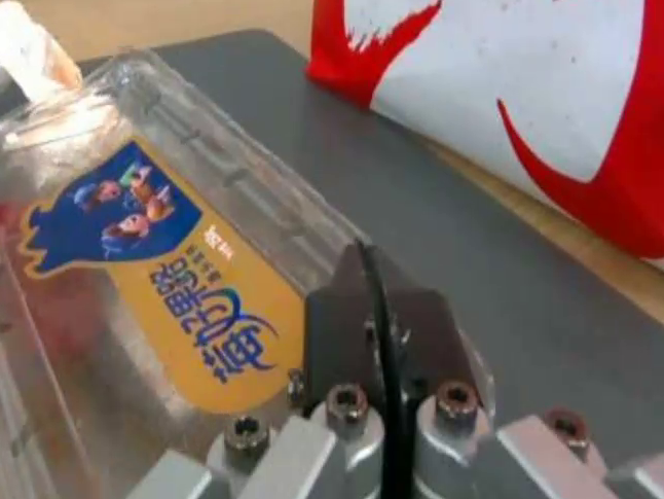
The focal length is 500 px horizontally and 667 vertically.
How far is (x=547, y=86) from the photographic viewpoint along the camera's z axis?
0.237 meters

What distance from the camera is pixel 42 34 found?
275 millimetres

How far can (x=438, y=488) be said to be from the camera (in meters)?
0.090

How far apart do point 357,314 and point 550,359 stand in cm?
12.5

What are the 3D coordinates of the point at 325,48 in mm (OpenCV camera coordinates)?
(-5, -106, 360)

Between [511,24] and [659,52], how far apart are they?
0.199 ft

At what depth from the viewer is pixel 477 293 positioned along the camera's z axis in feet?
0.753

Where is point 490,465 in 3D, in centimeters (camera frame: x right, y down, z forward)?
(2.6, 2.7, 8.2)

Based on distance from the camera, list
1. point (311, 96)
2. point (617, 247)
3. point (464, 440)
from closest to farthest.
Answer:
1. point (464, 440)
2. point (617, 247)
3. point (311, 96)

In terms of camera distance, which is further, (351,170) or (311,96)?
(311,96)

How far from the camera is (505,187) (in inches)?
11.86

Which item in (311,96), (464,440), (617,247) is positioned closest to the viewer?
(464,440)

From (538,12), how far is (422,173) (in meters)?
0.096

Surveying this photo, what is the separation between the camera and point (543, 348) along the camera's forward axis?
0.209m

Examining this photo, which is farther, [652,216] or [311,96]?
[311,96]

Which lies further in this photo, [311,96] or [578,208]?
[311,96]

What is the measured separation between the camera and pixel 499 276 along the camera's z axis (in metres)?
0.240

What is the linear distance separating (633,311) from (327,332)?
18.6 centimetres

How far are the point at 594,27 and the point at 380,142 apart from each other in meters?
0.138

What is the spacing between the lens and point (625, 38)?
0.205m

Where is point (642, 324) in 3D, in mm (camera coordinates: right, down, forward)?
(140, 26, 227)

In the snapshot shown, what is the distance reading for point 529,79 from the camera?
24.2 cm

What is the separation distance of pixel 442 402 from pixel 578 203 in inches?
8.15
